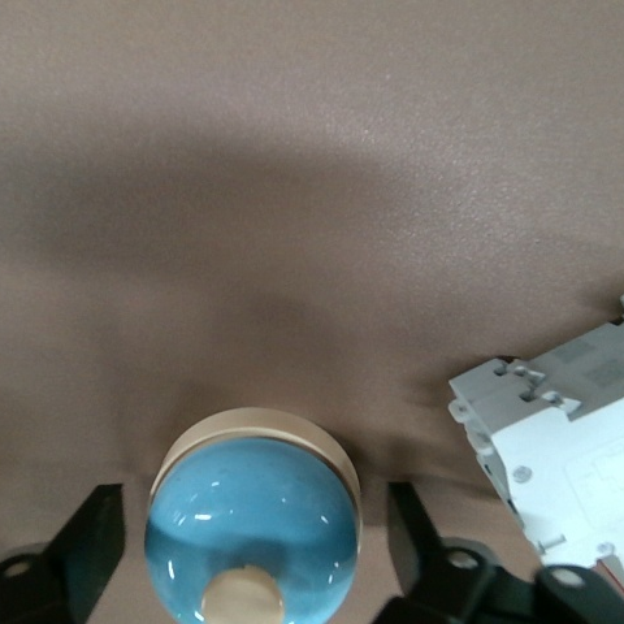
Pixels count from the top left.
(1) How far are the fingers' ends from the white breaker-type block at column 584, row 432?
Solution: 0.099 m
